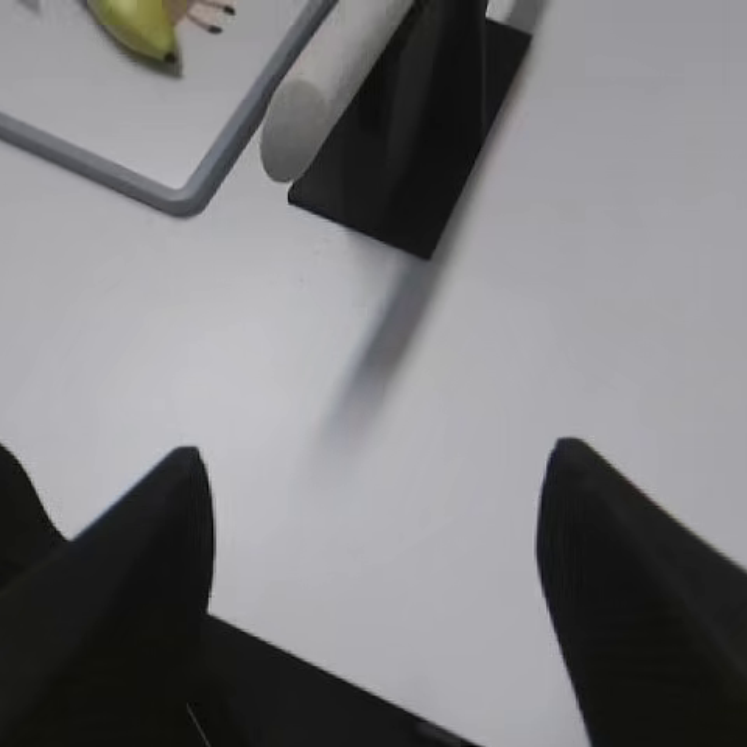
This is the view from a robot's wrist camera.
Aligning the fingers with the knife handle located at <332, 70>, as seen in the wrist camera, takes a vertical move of 5.4 centimeters up.
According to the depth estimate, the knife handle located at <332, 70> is 22.3 centimeters from the camera.
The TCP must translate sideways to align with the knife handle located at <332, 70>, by 1.1 centimeters left.
